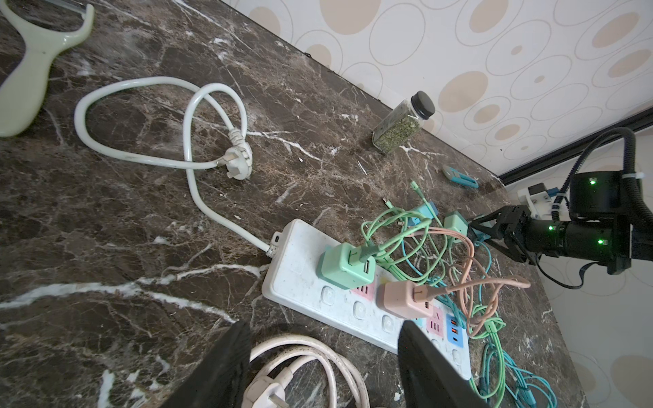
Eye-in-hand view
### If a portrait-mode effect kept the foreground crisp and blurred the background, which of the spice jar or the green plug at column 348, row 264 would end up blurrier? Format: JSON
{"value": "the spice jar"}

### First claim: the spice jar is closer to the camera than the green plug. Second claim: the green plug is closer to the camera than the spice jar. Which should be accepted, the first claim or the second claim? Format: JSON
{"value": "the second claim"}

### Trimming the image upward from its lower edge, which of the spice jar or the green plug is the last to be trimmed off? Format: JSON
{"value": "the spice jar"}

